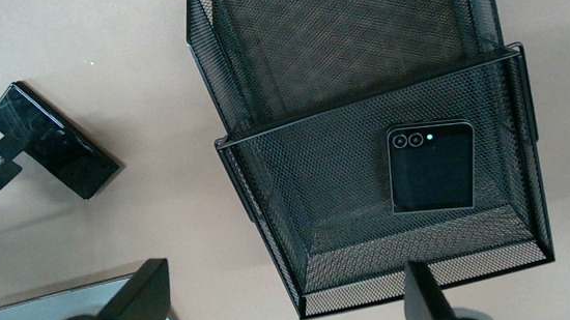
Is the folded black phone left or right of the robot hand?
Right.
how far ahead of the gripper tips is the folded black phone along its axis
Approx. 0.177 m.
